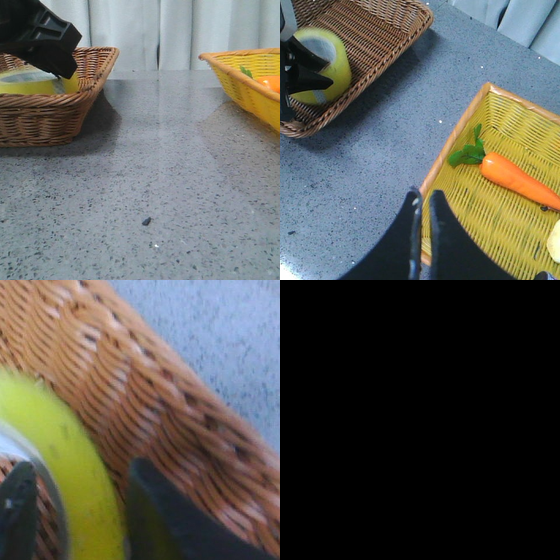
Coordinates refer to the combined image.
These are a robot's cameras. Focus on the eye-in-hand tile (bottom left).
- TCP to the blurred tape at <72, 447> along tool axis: 0.018 meters.
